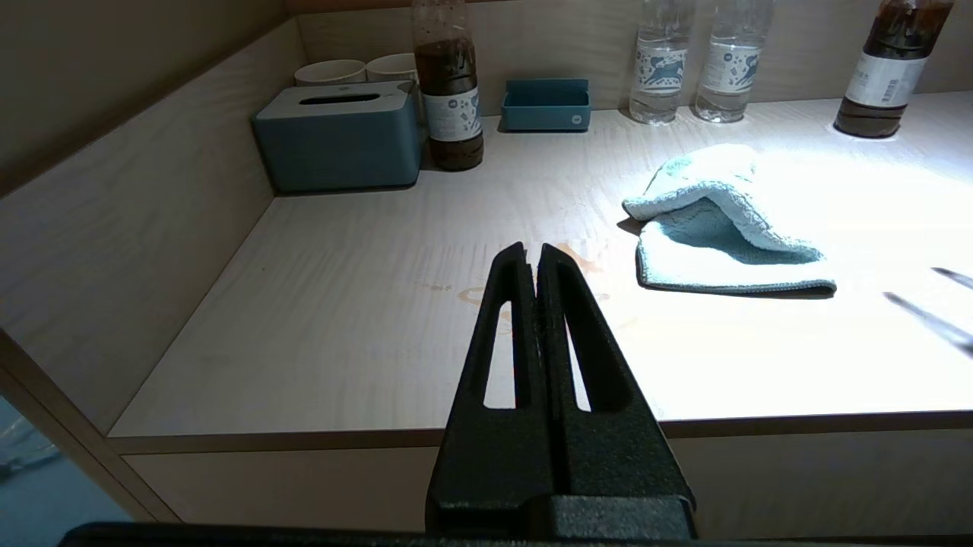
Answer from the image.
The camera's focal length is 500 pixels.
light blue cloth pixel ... (721, 228)
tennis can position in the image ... no tennis can in this image
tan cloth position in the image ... no tan cloth visible
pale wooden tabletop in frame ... yes
